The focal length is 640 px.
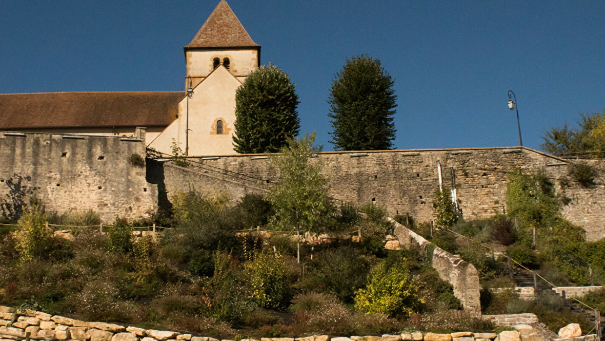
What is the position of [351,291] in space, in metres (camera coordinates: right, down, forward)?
(1.19, 2.97, 15.70)

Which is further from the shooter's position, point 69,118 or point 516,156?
point 69,118

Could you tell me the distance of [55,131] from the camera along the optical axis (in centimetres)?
2983

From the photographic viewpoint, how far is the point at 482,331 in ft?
45.6

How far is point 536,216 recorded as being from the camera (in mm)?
23320

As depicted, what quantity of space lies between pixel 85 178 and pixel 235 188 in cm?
533

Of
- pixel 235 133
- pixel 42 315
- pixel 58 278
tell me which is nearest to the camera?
pixel 42 315

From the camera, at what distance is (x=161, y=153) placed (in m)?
24.1

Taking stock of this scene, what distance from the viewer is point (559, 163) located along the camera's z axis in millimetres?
24143

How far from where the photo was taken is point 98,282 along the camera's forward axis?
1465 cm

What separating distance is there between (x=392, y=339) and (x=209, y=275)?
565 centimetres

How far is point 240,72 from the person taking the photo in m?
35.9

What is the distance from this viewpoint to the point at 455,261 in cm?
1667

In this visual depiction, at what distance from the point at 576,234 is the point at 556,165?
285 cm

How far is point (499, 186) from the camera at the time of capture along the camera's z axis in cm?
2464

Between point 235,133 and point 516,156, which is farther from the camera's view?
point 235,133

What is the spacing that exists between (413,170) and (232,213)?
8.06m

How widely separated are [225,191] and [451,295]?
976 centimetres

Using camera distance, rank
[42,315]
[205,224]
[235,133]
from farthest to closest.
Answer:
[235,133] → [205,224] → [42,315]

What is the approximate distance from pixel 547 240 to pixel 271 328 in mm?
12578

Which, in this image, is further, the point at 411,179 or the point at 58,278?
the point at 411,179

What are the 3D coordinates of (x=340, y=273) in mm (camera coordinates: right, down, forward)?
(943, 2587, 16131)

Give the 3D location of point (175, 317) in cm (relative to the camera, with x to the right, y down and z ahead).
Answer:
(-272, 313, 1348)
